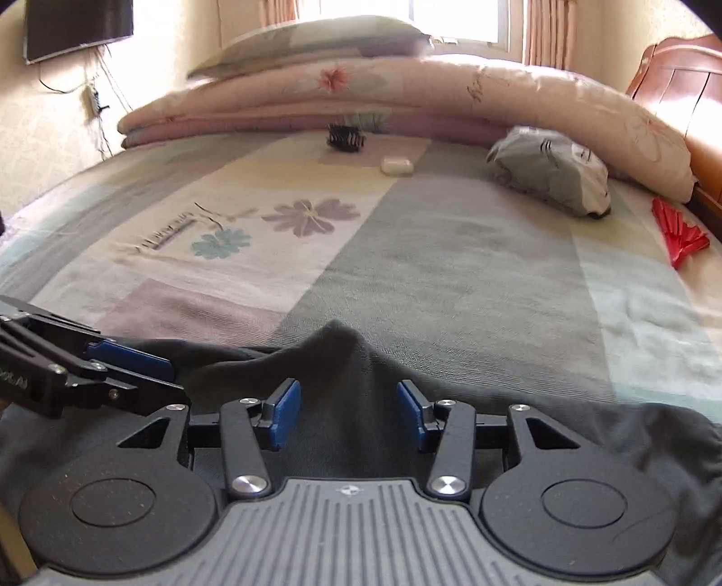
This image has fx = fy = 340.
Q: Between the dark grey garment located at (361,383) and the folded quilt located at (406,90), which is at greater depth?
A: The folded quilt.
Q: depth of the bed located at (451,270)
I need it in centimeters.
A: About 28.3 cm.
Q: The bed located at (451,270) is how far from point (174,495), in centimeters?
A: About 27.3 cm.
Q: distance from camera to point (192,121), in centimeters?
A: About 87.9 cm.
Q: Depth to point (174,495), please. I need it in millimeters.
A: About 47 mm.
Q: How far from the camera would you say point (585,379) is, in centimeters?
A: About 18.3 cm.
